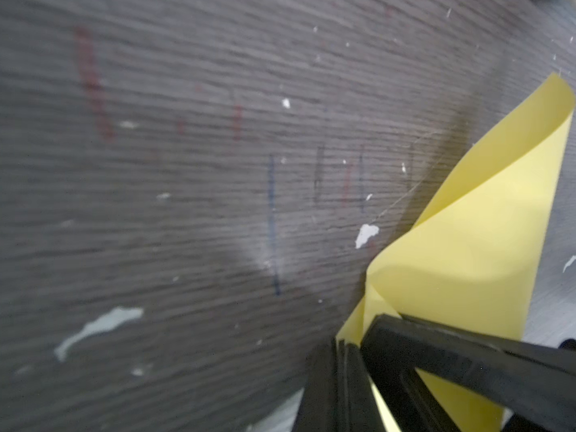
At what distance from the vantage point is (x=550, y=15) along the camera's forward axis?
11.2cm

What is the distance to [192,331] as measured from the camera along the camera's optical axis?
7.5cm

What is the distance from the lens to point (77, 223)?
0.061 m

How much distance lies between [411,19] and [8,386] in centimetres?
13.1

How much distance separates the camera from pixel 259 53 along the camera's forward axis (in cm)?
6.6

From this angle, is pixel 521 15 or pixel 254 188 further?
pixel 521 15

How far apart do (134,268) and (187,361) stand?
0.090ft

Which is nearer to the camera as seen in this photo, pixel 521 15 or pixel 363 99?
pixel 363 99

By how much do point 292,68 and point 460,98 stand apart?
0.073 meters

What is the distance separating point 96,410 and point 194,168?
0.056 meters

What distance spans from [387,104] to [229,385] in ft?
0.307

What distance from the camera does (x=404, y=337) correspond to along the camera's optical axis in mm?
74

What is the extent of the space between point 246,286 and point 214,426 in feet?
0.132

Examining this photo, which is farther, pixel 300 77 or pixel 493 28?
pixel 493 28

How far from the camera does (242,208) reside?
7.3 cm

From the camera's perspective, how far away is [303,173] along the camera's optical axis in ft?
0.256

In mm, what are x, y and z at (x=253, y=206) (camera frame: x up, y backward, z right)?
(2, -74, -8)

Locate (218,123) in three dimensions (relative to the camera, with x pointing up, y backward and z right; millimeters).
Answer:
(20, -66, -16)

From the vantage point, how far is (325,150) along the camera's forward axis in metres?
0.079

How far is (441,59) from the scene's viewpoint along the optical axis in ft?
0.294

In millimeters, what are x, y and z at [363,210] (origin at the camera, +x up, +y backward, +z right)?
(2, -90, 26)
